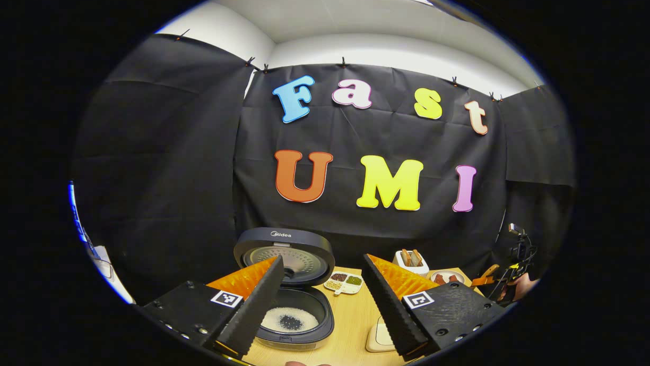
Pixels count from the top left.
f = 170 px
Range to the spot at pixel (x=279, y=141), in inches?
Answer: 34.6 inches
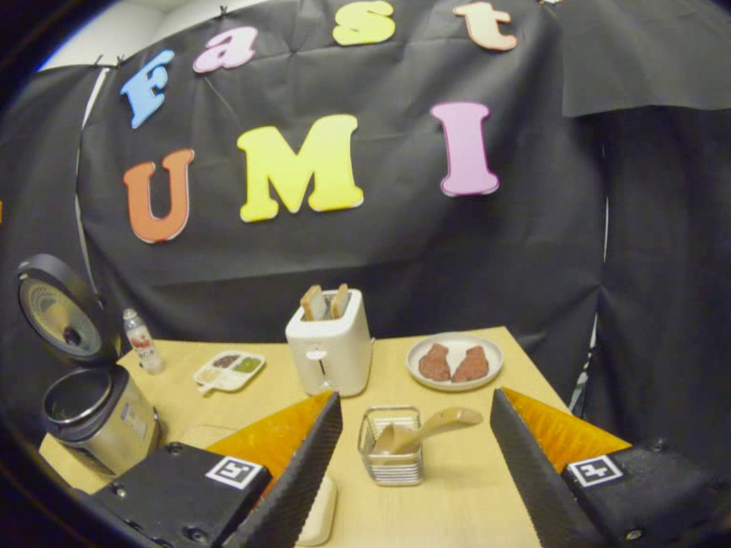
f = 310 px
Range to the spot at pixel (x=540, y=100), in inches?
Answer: 27.0 inches
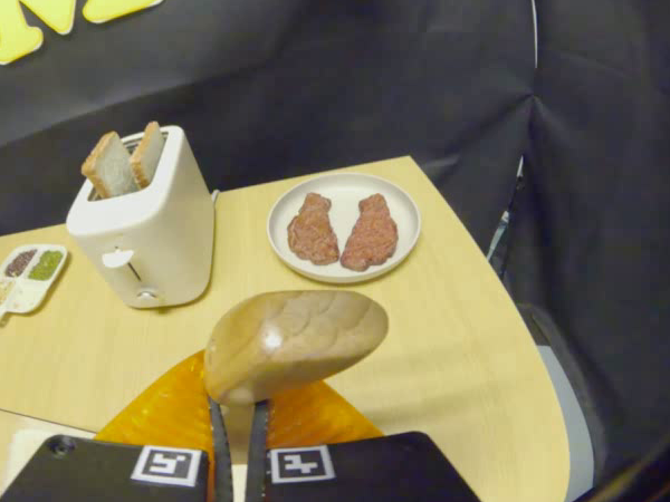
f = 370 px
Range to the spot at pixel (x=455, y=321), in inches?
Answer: 14.6 inches
